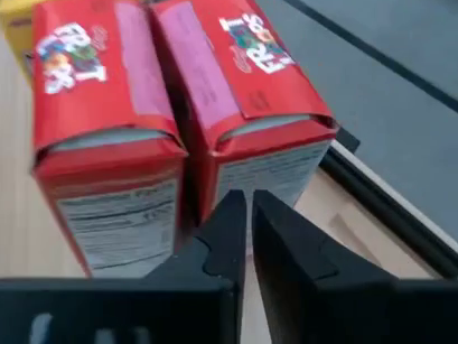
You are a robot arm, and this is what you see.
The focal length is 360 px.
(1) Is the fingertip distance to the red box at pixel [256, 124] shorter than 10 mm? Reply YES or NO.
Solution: NO
